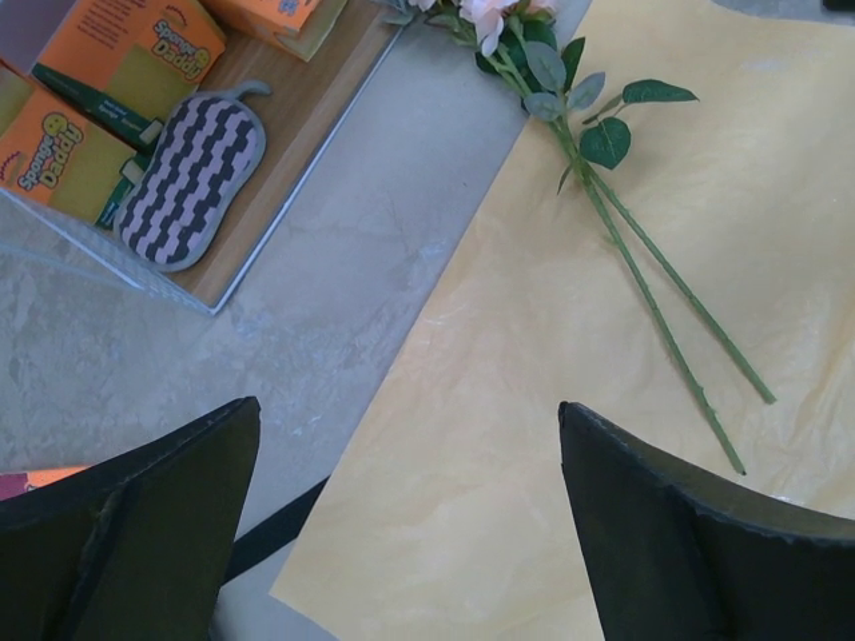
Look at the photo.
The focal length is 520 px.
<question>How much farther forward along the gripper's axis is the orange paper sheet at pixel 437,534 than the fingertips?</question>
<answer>about 0.054 metres</answer>
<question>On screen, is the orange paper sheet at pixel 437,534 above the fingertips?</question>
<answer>no</answer>
